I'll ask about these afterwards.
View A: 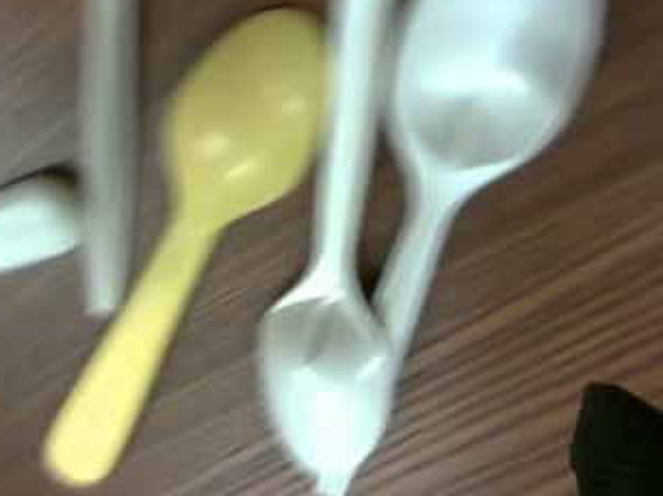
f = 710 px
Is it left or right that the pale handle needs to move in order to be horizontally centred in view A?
right
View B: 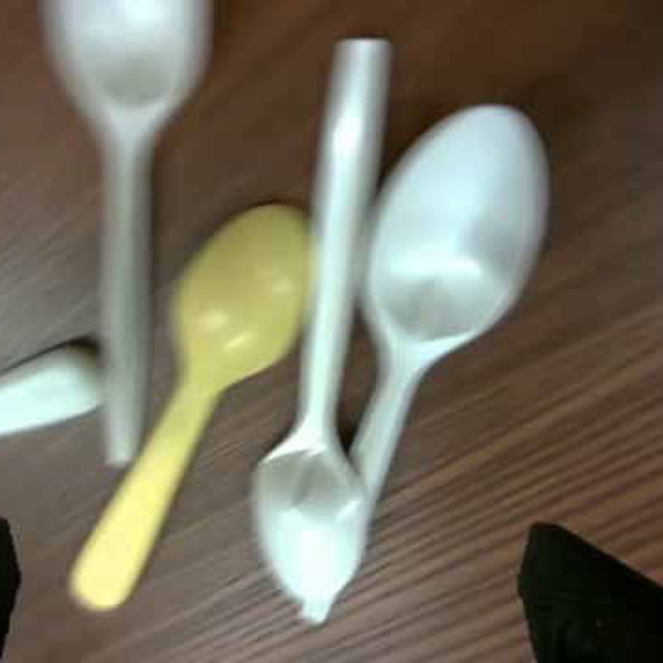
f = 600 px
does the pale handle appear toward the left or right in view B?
left
